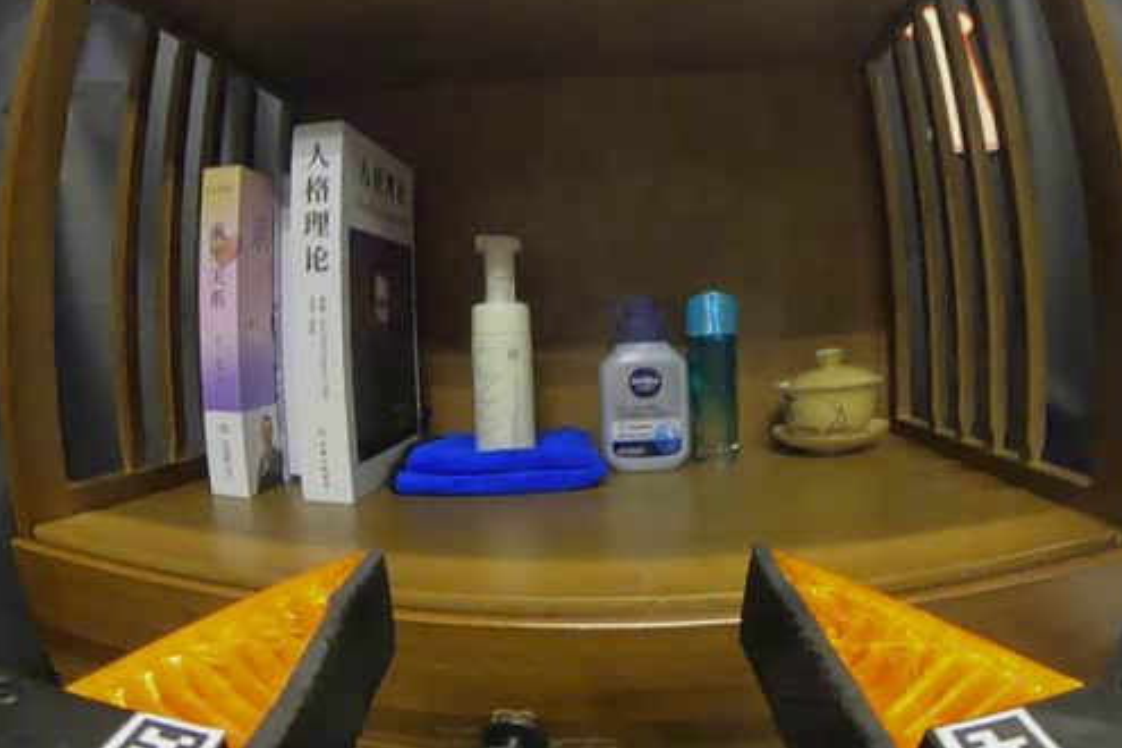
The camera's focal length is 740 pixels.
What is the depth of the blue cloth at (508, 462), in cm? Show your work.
Actual size ≈ 12.8 cm
Edge pixels: (401, 469), (600, 457)
Size in pixels = √((600 − 401)² + (469 − 457)²) = 199 px
Depth = focal length × actual size ÷ size in pixels = 740 × 12.8 ÷ 199 = 47.6 cm
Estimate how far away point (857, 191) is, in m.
0.62
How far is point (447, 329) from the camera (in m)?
0.62
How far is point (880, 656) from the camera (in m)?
0.10
